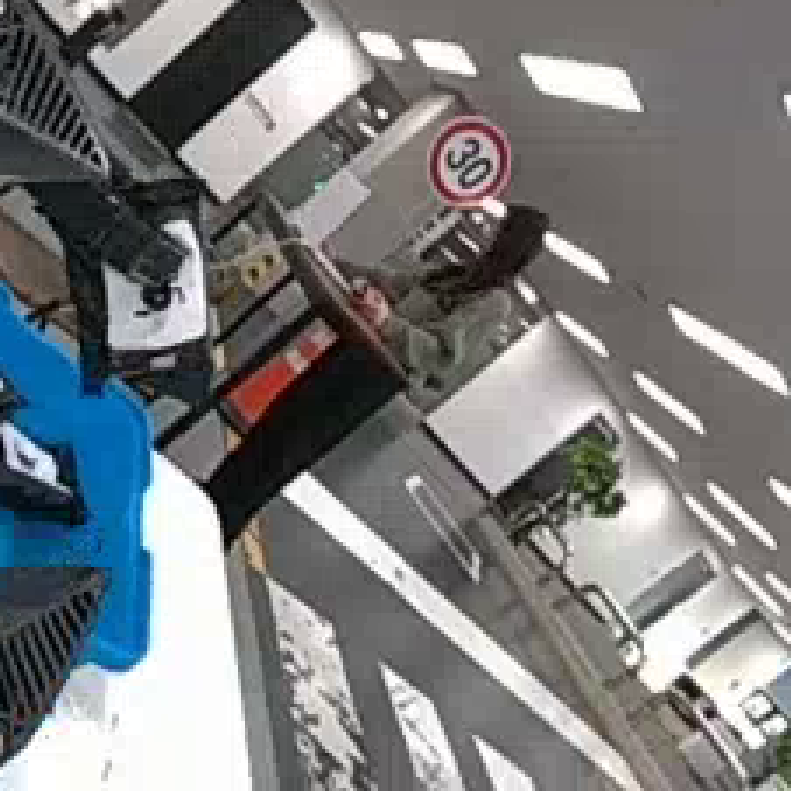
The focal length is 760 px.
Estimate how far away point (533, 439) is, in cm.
749.3
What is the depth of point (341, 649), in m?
3.057
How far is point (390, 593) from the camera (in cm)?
417.9
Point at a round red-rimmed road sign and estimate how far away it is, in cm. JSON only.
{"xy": [470, 152], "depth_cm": 402.1}
